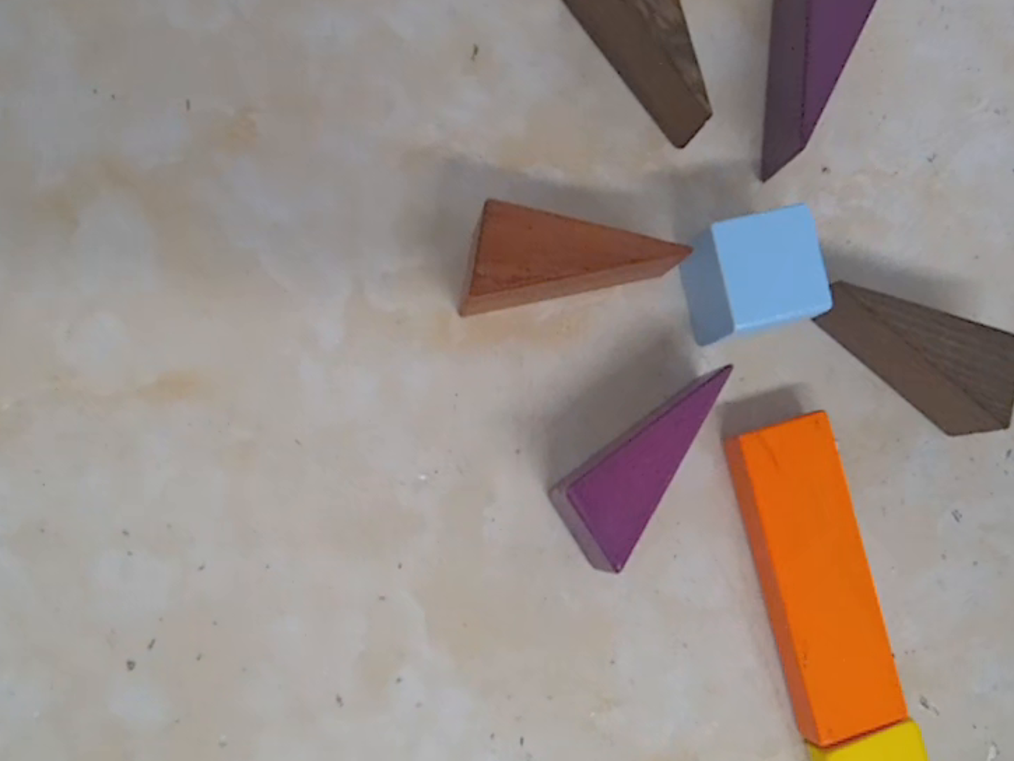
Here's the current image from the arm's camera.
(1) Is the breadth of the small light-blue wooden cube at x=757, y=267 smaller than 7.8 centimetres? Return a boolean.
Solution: True
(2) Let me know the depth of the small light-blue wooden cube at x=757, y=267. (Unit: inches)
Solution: 10.2 inches.
